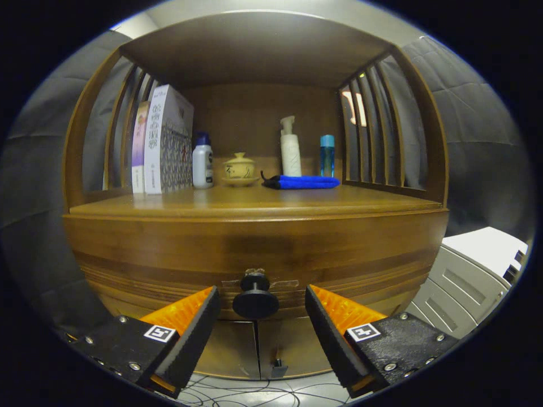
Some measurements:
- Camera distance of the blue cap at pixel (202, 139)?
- Around 347 mm.
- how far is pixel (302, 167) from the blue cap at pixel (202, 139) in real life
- Around 281 mm.
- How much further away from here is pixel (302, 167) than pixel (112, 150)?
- Around 277 mm.
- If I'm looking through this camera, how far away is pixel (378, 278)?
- Around 182 mm.
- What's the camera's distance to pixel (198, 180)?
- Around 349 mm.
